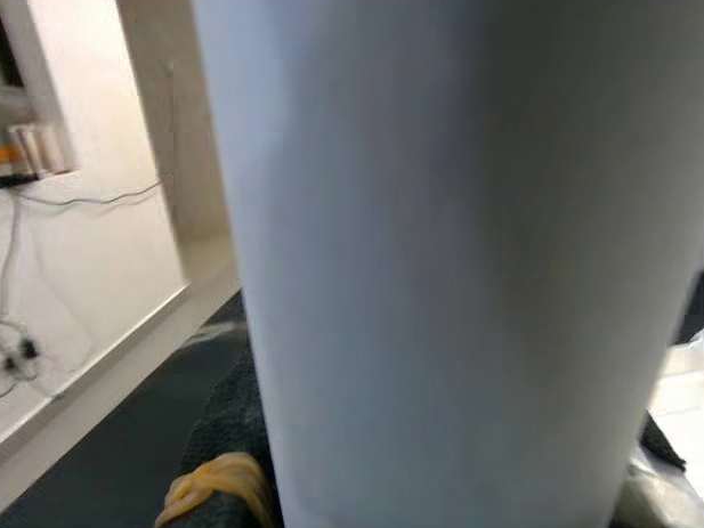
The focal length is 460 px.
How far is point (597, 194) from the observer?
4.4 cm

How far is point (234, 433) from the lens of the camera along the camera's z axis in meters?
0.071

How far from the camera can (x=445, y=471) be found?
0.057 metres

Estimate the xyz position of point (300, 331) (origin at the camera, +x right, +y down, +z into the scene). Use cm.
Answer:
(-0.6, 0.8, 5.5)

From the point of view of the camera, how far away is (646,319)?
0.052 m

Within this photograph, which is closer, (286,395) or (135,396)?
(286,395)

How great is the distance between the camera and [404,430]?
55 millimetres

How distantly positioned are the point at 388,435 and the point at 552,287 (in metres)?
0.026

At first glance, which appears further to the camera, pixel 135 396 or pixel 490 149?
pixel 135 396

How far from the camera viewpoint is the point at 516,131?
42 mm

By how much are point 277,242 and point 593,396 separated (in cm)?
4.1

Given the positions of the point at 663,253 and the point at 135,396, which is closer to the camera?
the point at 663,253

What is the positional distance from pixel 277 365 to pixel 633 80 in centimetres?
4.9

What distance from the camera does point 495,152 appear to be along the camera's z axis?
0.043 meters

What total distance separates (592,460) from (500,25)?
0.172 ft

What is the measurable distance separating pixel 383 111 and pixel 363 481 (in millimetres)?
46

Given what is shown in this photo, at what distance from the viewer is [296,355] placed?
0.186 ft

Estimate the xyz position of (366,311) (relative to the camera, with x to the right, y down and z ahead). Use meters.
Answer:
(0.002, 0.005, 0.051)

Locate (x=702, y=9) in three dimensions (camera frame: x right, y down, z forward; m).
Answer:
(0.030, -0.022, 0.039)

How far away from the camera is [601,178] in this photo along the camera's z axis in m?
0.043

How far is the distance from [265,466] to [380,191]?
47mm
